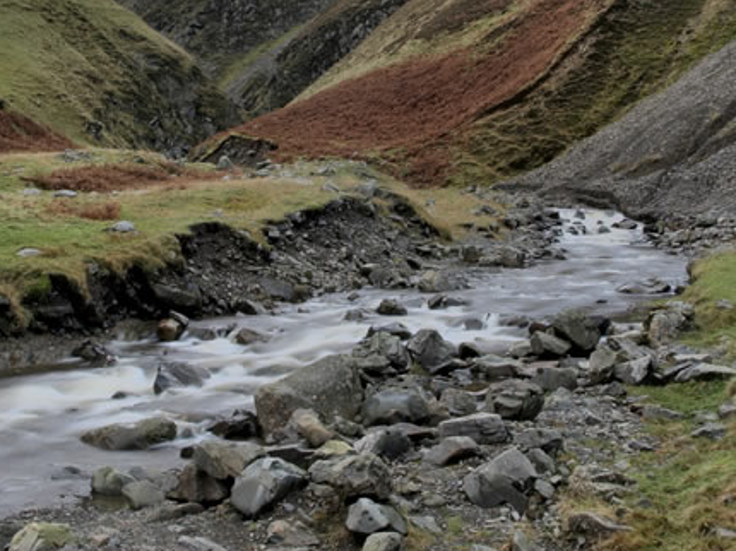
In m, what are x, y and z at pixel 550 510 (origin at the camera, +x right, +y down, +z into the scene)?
(1.92, 2.45, 8.56)

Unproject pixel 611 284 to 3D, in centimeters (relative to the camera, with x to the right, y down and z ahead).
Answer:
(728, 24, 2362)

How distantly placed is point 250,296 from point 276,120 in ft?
165

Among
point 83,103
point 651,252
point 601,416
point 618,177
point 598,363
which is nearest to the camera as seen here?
point 601,416

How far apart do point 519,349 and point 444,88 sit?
5116cm

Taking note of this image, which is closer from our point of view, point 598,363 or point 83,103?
point 598,363

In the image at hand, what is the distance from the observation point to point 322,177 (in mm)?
37210

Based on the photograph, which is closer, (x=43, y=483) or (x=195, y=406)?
(x=43, y=483)

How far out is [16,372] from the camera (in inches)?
657

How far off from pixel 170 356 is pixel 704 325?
11.2 meters

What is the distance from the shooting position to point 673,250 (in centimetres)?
2944

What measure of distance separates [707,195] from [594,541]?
32.6m

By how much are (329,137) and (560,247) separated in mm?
33268

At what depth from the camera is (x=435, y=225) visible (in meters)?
33.7

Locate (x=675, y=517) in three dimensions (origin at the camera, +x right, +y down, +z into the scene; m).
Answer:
(2.92, 2.28, 7.71)

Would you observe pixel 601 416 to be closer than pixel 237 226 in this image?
Yes

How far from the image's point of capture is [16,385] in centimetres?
1590

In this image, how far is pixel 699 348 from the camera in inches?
545

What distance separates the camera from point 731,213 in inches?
1316

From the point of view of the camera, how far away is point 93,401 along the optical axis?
15.2m

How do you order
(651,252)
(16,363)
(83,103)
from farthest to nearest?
1. (83,103)
2. (651,252)
3. (16,363)

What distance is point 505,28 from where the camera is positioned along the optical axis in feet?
218

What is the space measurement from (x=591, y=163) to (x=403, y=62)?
30.4 metres
